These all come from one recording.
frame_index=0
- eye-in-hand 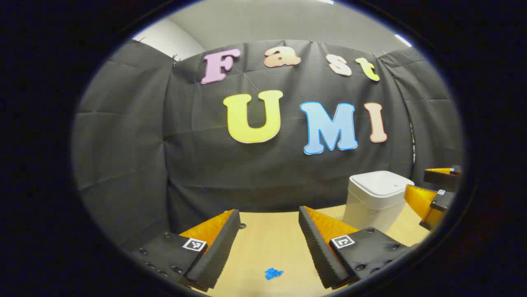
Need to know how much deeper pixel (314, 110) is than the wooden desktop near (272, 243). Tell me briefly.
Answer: 301 mm.
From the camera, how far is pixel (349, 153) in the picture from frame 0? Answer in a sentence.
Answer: It's about 771 mm away.
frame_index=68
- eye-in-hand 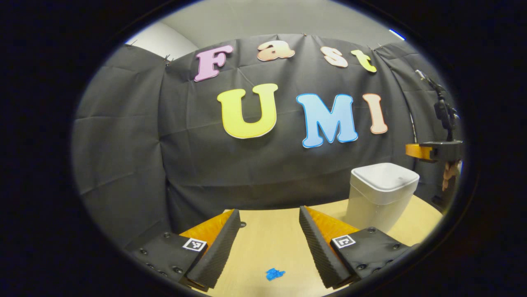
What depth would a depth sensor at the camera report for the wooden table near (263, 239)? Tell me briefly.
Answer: Somewhere near 462 mm.
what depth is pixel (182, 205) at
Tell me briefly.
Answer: Approximately 814 mm.
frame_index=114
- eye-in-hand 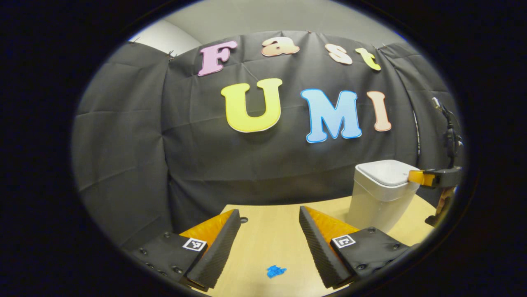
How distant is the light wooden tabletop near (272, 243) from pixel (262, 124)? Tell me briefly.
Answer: ~689 mm
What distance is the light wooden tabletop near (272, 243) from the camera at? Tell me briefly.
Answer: Maybe 413 mm.
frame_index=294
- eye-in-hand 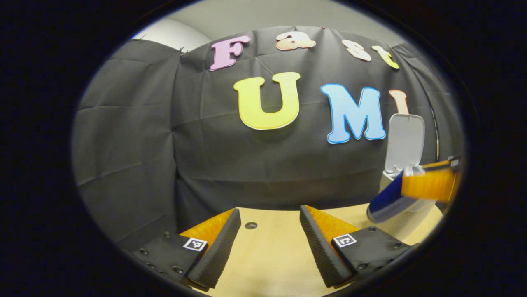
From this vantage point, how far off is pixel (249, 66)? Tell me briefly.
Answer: Around 620 mm.
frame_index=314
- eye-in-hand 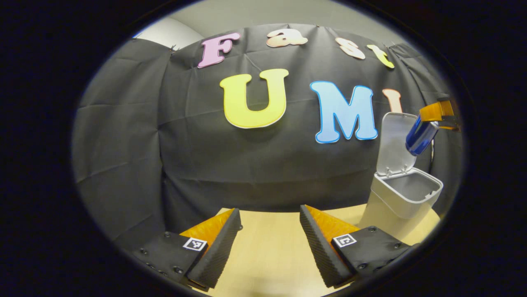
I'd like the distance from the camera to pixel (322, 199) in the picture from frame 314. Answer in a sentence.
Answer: The depth is 623 mm.
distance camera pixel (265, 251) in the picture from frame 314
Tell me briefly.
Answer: Roughly 368 mm.
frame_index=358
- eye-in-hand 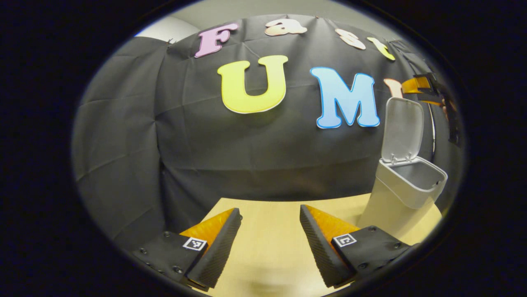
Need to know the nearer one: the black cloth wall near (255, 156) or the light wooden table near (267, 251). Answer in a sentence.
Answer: The light wooden table is nearer the lens.
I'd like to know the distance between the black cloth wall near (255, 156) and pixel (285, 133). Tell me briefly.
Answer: About 184 mm, straight-line.
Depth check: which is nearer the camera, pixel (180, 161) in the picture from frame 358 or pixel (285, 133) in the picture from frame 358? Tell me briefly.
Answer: Closer: pixel (285, 133) in the picture from frame 358
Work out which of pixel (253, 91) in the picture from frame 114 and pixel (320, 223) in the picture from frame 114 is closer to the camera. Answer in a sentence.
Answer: That's pixel (320, 223) in the picture from frame 114.
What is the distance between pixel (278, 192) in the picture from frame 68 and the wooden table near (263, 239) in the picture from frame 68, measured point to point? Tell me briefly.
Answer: 367 mm or so.
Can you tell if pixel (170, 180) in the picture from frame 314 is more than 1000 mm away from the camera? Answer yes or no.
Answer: No.
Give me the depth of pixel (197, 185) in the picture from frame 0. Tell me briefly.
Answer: Roughly 814 mm.
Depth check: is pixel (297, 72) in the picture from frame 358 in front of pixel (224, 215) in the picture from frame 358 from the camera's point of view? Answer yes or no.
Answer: No.
